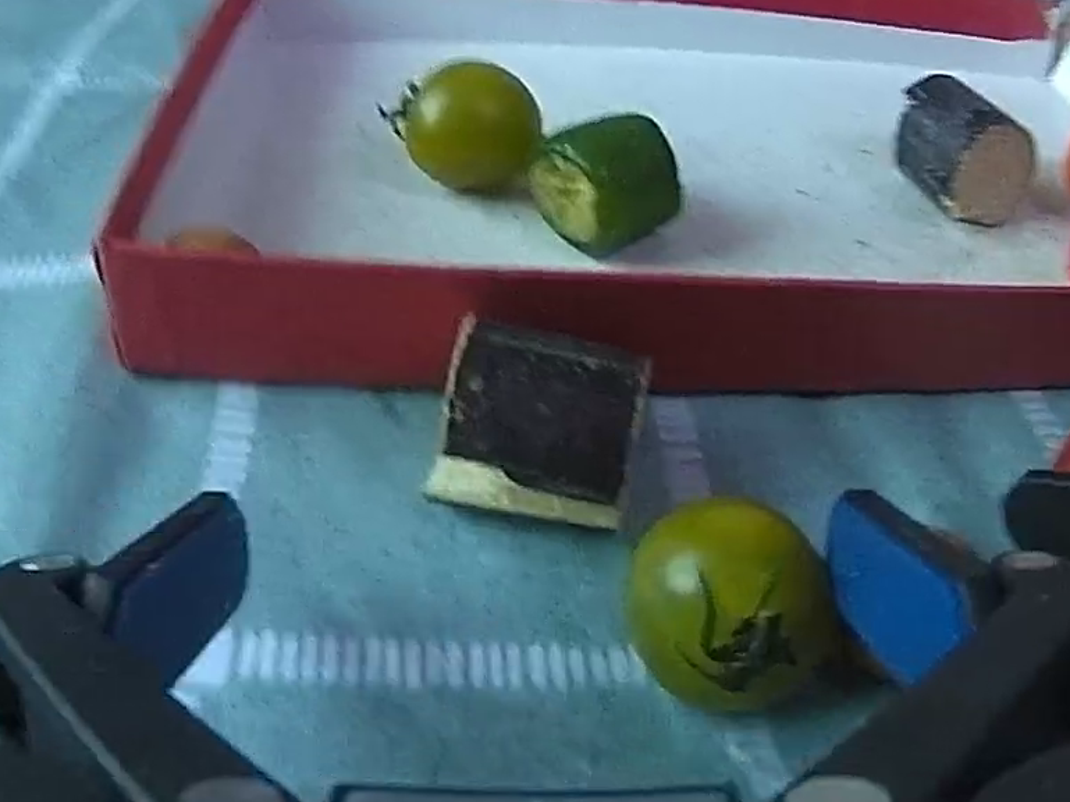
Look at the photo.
(1) In normalised coordinates running from -1 at the left edge to +1 at the right edge, is the red-rimmed tray at (785, 174)'s horizontal coordinate positive or negative?
Solution: Positive
(2) If only the left half of the picture were kept, would the part of the red-rimmed tray at (785, 174) be cropped out?
Solution: Yes
